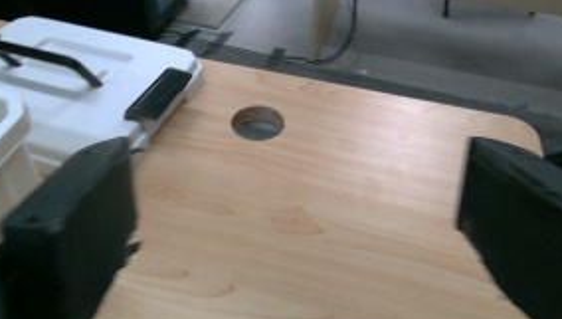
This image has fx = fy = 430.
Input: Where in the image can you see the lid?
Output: (72, 80)
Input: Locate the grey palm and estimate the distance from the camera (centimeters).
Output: I don't see the grey palm anywhere in the frame.
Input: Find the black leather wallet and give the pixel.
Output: I don't see a black leather wallet.
